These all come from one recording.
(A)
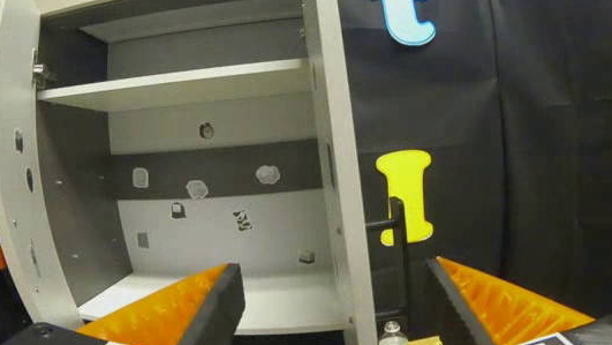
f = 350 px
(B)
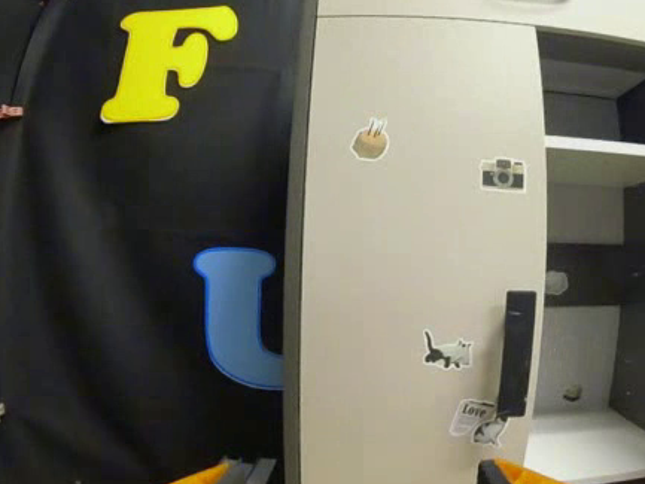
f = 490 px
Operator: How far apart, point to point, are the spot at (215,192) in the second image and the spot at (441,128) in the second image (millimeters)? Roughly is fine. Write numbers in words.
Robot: Five hundred fifty-three millimetres.
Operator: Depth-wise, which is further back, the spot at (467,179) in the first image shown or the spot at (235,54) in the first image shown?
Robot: The spot at (467,179) in the first image shown.
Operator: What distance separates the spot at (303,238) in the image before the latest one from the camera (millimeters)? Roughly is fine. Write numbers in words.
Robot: Six hundred seventy-seven millimetres.
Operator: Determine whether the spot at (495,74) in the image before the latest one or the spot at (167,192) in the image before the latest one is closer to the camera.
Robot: The spot at (167,192) in the image before the latest one.
